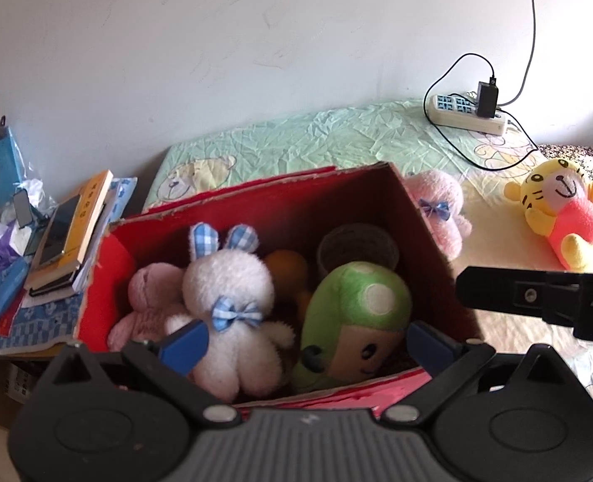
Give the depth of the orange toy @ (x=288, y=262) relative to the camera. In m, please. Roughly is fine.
about 0.31 meters

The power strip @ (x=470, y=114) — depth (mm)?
about 511 millimeters

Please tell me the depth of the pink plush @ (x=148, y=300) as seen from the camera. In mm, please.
about 248 millimeters

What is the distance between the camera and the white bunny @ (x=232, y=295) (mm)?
about 224 millimeters

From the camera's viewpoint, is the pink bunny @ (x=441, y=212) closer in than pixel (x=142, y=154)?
yes

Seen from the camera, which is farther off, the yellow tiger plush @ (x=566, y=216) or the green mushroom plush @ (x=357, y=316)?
the yellow tiger plush

